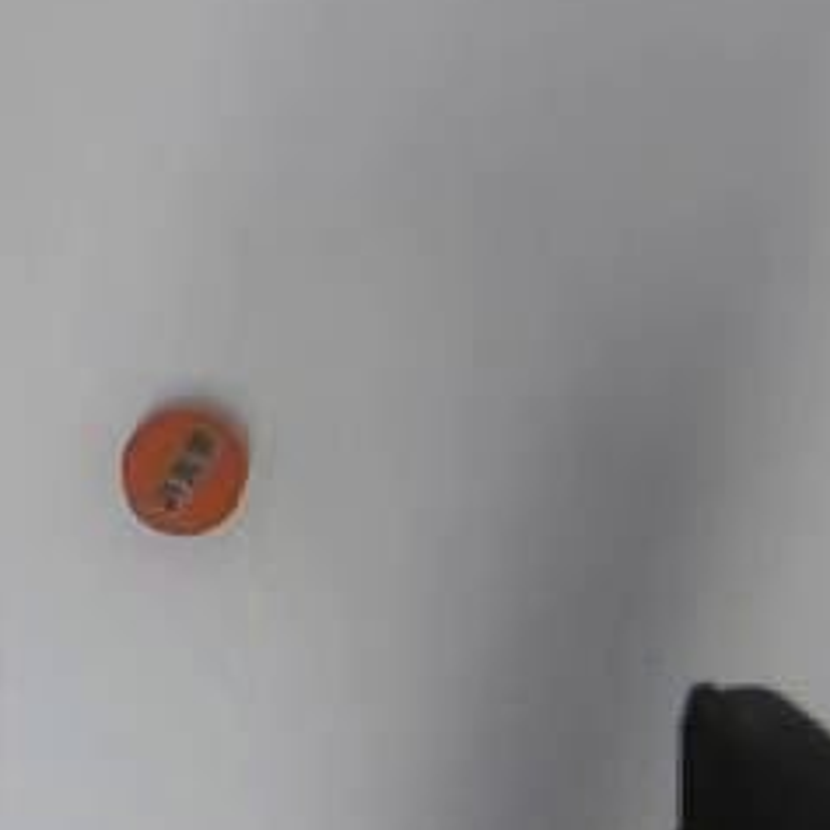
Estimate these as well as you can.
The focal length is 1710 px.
**Question:** Determine the physical width of the small orange cap at 190,450. Measure in centimeters. A rough figure will do. Digits only.
**Answer:** 3

